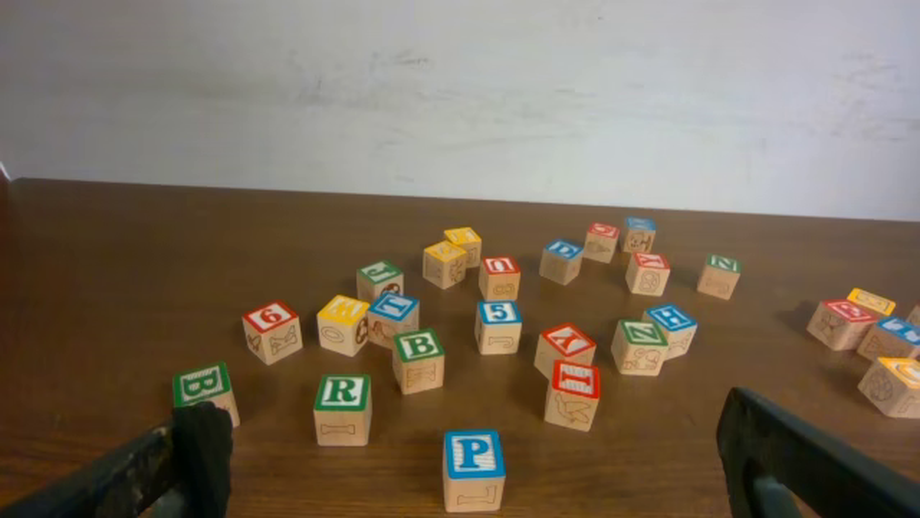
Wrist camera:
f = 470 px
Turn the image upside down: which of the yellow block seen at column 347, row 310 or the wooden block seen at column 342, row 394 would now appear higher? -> the wooden block
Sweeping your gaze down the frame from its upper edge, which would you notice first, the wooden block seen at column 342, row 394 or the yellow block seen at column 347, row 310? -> the yellow block
